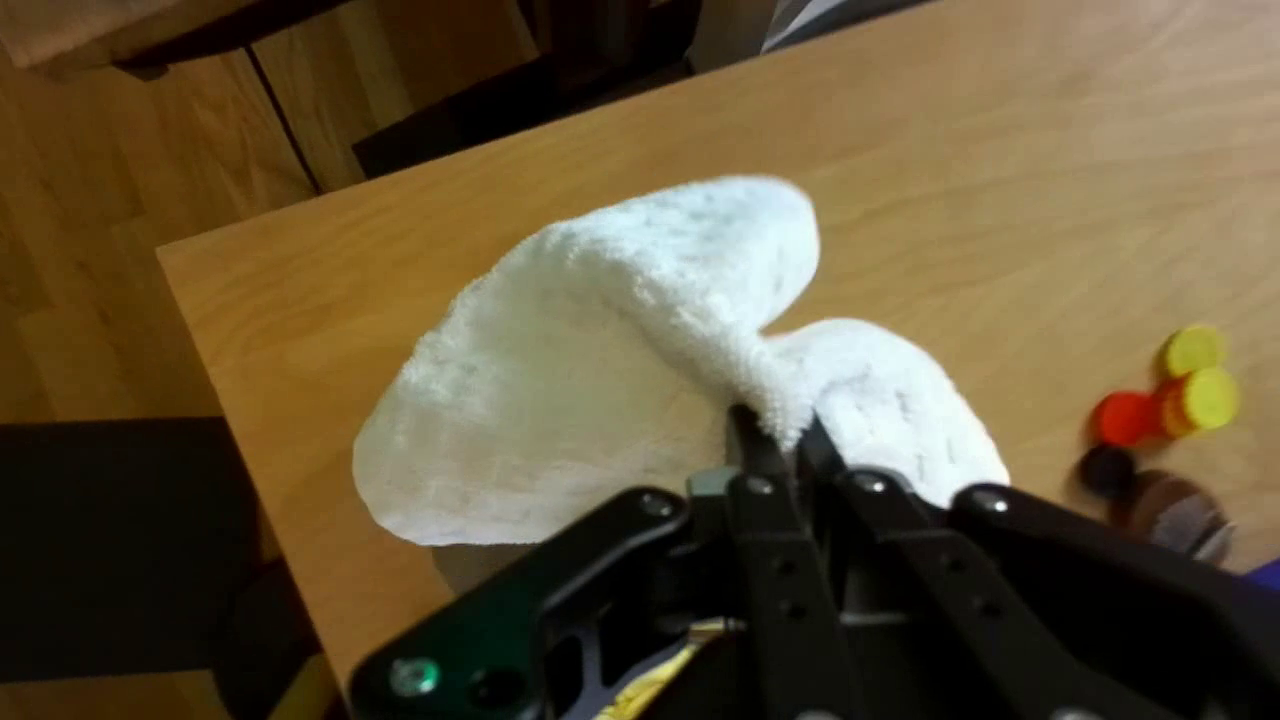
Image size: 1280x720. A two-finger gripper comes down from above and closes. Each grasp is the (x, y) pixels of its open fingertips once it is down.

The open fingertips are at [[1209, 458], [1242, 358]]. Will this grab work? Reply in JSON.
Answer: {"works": false, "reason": "slips"}

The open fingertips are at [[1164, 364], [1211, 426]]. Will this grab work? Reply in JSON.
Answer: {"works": true}

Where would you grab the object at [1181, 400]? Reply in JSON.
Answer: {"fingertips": [[1167, 449], [1202, 348]]}

